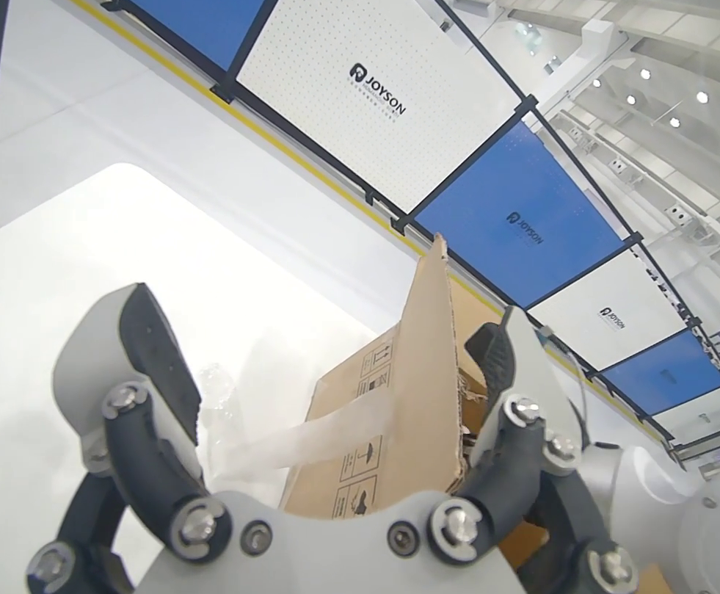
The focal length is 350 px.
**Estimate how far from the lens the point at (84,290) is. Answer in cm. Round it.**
33

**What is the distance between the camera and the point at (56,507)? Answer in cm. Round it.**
23

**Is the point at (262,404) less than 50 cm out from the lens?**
Yep

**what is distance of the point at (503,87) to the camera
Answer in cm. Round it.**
209

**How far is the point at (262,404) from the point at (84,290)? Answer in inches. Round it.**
9

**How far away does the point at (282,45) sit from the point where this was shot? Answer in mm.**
1902

